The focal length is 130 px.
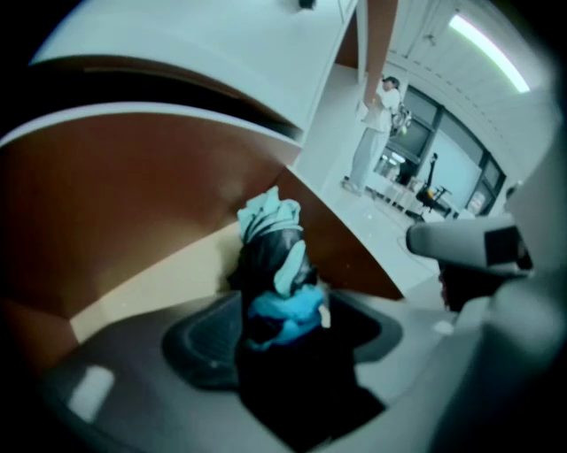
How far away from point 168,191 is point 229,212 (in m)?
0.086

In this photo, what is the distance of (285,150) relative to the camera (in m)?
0.139

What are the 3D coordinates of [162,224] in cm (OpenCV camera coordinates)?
(-8.8, -0.2, 7.8)

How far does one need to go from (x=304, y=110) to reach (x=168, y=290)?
23.5 cm

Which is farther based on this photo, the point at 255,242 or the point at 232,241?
the point at 232,241

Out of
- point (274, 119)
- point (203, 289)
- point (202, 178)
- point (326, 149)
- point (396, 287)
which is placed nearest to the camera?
point (202, 178)

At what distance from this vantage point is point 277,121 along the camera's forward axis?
13.5 centimetres

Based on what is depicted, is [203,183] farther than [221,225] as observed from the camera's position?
No

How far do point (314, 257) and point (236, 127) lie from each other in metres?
0.191

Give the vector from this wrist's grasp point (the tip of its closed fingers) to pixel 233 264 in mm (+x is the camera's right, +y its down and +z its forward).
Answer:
(-64, -10, 32)

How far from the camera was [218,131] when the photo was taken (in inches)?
2.46

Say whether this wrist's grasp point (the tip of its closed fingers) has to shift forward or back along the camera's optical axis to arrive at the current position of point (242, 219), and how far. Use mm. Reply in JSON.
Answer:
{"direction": "forward", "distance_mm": 24}

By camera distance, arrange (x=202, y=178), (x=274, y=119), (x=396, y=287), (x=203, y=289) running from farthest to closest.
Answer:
1. (x=396, y=287)
2. (x=274, y=119)
3. (x=203, y=289)
4. (x=202, y=178)

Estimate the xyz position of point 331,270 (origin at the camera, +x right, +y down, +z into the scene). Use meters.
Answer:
(0.076, 0.068, 0.196)

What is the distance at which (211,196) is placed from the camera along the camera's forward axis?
0.105 metres

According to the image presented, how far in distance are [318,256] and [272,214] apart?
4.48 inches

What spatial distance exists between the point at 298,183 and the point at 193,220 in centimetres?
13.1

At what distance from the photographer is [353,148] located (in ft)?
3.859

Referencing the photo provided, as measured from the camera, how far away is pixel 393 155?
79.70 inches

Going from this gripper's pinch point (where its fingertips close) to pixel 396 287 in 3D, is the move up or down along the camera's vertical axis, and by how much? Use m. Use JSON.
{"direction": "down", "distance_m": 0.038}

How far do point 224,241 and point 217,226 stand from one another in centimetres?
2.0

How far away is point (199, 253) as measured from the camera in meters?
0.130

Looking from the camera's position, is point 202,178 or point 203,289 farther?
point 203,289

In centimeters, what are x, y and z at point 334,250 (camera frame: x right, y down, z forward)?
(7.3, 3.5, 18.3)

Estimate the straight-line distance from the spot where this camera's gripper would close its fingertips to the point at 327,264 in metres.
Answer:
0.105

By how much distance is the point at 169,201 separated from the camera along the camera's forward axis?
71 millimetres

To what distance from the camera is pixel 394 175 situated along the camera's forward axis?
2.132 m
